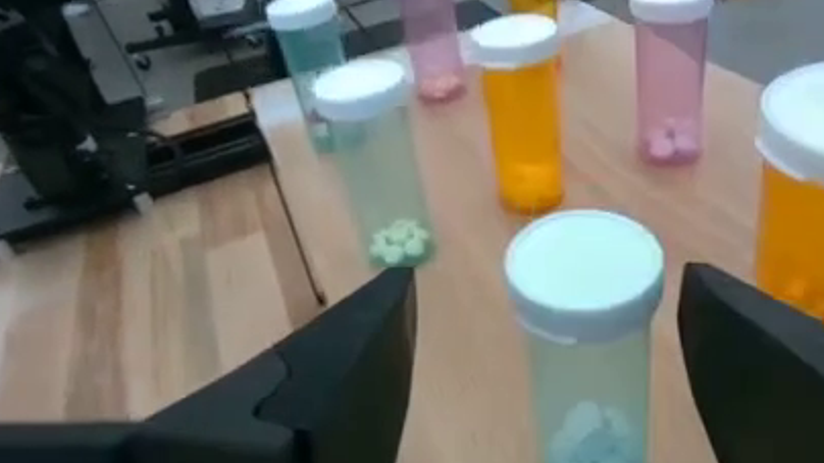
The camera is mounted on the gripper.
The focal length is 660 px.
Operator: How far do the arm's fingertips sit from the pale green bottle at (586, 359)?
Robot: 12 mm
